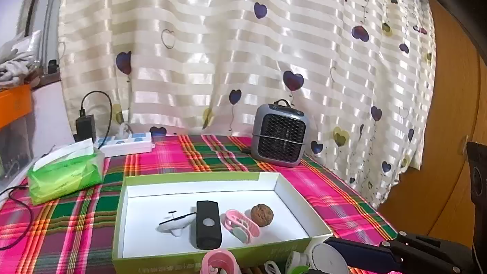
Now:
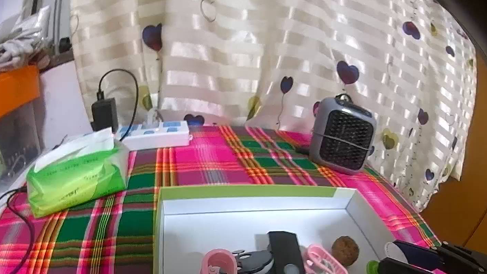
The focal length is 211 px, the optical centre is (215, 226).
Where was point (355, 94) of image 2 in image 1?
[300, 99]
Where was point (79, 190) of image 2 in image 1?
[68, 183]
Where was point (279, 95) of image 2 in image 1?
[229, 106]
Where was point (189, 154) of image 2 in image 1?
[151, 158]
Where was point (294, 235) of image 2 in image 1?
[216, 203]
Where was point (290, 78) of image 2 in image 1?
[238, 91]
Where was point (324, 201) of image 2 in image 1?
[252, 184]
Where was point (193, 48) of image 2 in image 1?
[155, 72]
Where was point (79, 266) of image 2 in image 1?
[68, 231]
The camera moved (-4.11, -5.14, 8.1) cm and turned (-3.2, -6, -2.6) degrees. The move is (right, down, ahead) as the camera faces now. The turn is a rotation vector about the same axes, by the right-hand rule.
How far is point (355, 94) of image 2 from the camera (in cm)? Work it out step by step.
Match in image 1: (300, 99)
Lens distortion: too large to triangulate
Estimated depth: about 38.1 cm
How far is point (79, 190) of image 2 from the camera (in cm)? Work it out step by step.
Match in image 1: (68, 183)
Lens distortion: too large to triangulate
Estimated depth: about 20.5 cm
